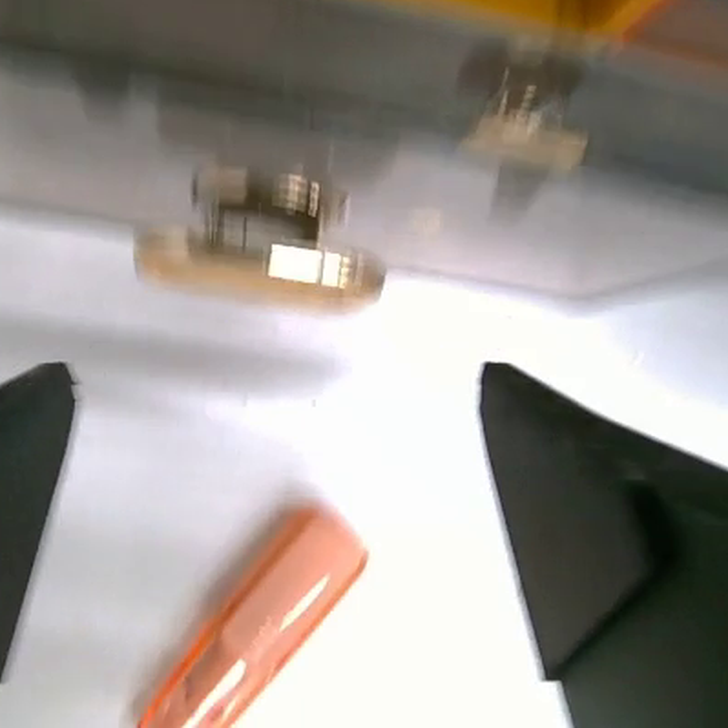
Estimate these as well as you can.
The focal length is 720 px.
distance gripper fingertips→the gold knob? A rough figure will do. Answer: The gold knob is 5 cm away.
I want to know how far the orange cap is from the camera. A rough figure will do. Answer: About 21 cm from the camera.
